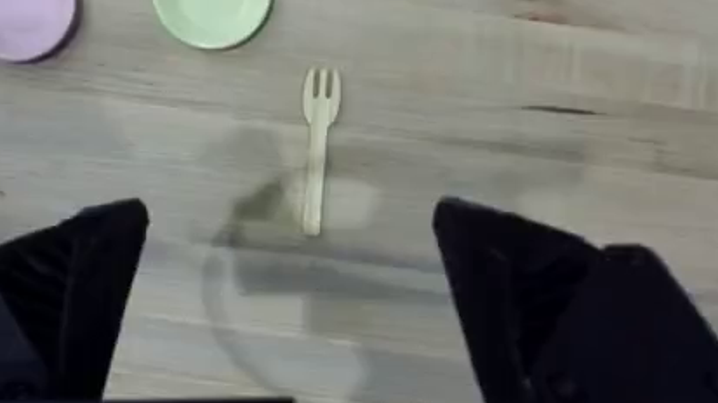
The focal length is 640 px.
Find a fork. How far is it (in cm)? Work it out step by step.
Position in the image: (322, 80)
Edges: (321, 68), (321, 230)
Span in pixels = 230 − 68 = 162 px
Real span ≈ 11.0 cm
Depth = focal length × real span / span in pixels = 640 × 11.0 / 162 = 43.5 cm
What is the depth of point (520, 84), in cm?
43.2
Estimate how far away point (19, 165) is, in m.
0.44
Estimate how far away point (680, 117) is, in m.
0.43
